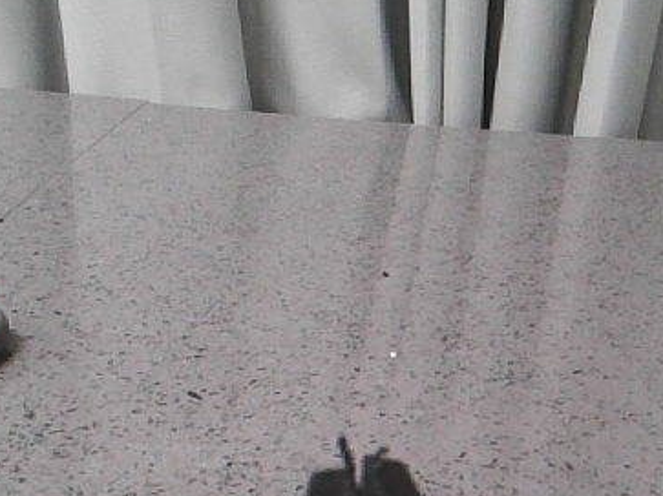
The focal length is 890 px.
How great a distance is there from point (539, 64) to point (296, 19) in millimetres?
176

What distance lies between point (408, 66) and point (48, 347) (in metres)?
0.408

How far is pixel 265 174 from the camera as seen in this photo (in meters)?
0.506

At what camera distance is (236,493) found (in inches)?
9.73

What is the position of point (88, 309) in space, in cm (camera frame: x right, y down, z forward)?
(-9.3, 2.4, 34.5)

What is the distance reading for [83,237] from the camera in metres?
0.409

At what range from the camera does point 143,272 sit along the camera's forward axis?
377 millimetres

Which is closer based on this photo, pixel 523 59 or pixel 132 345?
pixel 132 345

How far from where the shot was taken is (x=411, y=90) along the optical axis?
0.644 meters

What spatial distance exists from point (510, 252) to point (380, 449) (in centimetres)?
17.3

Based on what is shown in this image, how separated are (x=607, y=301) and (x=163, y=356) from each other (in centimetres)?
18.3

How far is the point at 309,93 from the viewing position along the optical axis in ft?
2.205

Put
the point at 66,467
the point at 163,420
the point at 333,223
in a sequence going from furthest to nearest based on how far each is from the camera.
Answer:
the point at 333,223 → the point at 163,420 → the point at 66,467

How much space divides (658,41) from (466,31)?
135 millimetres

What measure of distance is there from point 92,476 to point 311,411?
0.071 m

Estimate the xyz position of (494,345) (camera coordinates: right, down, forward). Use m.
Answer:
(0.061, 0.037, 0.332)

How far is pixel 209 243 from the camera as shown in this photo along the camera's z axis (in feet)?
1.341

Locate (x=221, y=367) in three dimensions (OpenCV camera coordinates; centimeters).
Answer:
(-3.8, 4.1, 30.9)

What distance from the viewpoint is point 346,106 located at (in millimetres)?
676

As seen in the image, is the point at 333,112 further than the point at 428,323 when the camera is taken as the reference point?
Yes

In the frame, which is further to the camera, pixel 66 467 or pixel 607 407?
pixel 607 407

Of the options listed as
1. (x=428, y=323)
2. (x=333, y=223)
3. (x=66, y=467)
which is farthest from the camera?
(x=333, y=223)

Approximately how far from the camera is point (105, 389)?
0.294m
